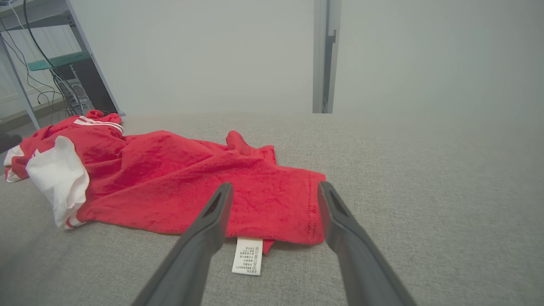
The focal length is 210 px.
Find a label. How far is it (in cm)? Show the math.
Position in the image: (247, 256)
Endpoints: (245, 274), (249, 238)
Apparent span = sqrt((249 - 245)**2 + (274 - 238)**2) = 36 px
Physical span ~ 2.8 cm
Depth = focal length * physical span / apparent span = 210 * 2.8 / 36 = 16.3 cm
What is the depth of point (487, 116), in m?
0.585
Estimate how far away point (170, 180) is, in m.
0.228
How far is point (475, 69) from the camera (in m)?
0.536
